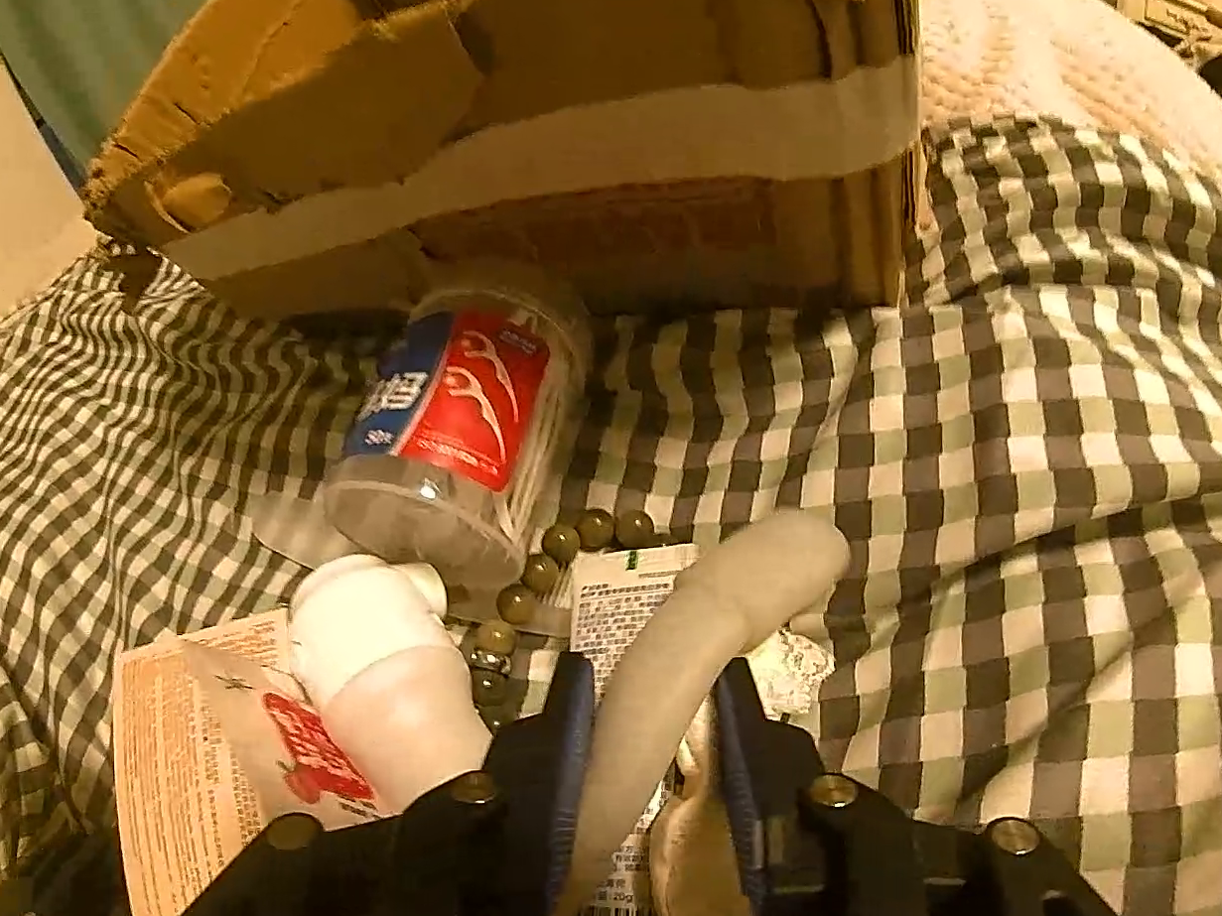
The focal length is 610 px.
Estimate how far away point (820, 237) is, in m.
0.15
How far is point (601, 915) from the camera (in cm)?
10.4
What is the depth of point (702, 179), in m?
0.13
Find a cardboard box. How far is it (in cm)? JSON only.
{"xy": [639, 73], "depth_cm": 9.6}
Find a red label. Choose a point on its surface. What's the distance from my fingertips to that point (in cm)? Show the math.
Where the fingertips would meet: at (659, 681), depth ≈ 12.9 cm
Red label: at (474, 419), depth ≈ 14.5 cm
Forward = object depth − fingertip depth = 14.5 − 12.9 = 1.6 cm
Right of the fingertips ≈ -4.5 cm
Down from the fingertips ≈ -6.0 cm
Total distance = √(forward² + right² + down²) = √(1.6² + (-4.5)² + (-6.0)²) = 7.7 cm
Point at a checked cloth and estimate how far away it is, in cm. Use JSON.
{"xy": [1141, 602], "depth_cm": 9.3}
